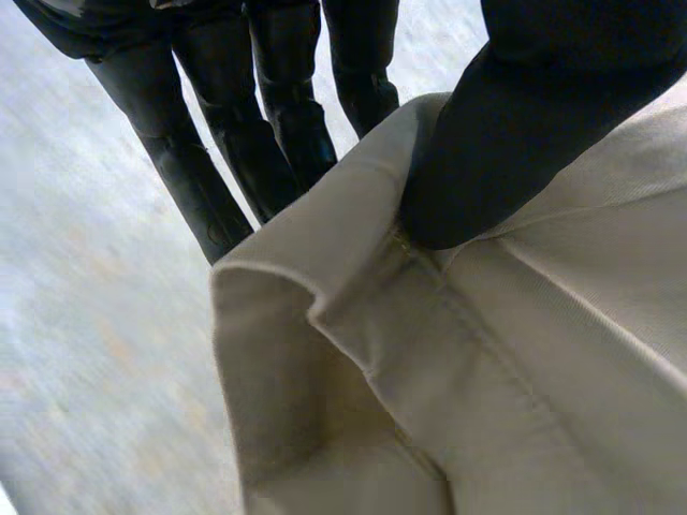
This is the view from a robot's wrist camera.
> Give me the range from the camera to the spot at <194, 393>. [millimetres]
It's 684 mm away.
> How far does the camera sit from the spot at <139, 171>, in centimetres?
Looks like 75.3 cm.
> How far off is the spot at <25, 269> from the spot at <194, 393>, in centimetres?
Just about 34.6 cm.
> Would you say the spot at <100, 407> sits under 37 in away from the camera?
Yes
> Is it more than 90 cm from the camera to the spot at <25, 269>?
No
